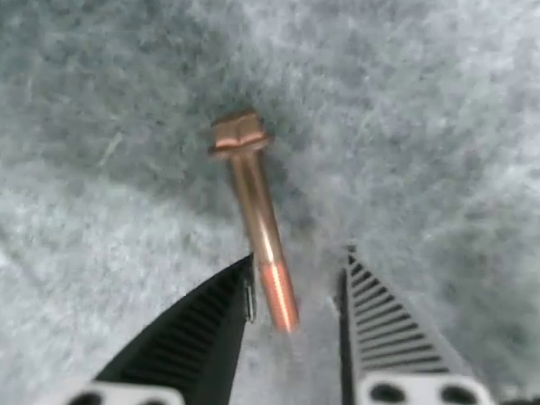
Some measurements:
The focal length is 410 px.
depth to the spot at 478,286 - 147mm
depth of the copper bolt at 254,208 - 130mm
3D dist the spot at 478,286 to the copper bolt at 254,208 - 86mm
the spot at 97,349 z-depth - 146mm
